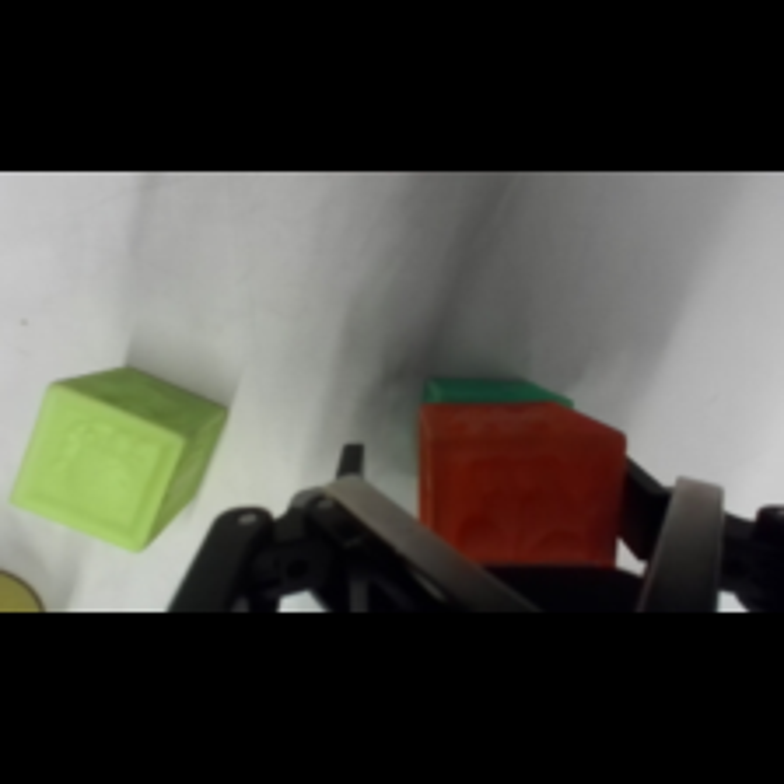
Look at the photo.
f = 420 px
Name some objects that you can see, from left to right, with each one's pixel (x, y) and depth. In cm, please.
- light green block: [113, 456], 16.8 cm
- dark green block: [439, 390], 19.1 cm

